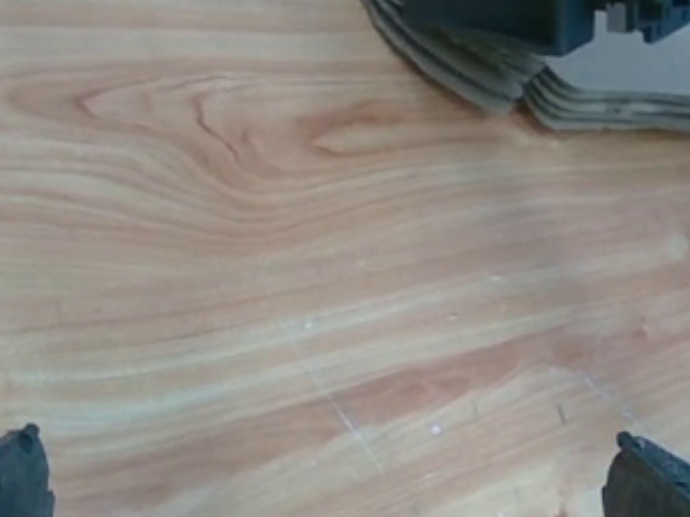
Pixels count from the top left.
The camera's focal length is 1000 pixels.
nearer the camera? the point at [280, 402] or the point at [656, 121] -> The point at [280, 402].
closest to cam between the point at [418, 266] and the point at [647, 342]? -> The point at [418, 266].
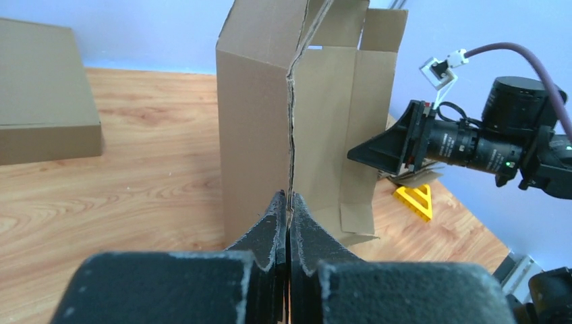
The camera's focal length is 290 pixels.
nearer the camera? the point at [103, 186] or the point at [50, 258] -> The point at [50, 258].
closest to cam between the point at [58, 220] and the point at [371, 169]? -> The point at [58, 220].
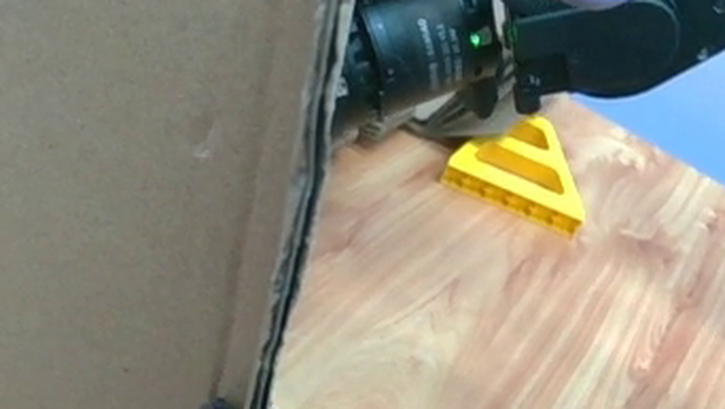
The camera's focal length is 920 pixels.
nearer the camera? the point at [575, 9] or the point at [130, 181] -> The point at [130, 181].
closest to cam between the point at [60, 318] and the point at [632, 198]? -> The point at [60, 318].
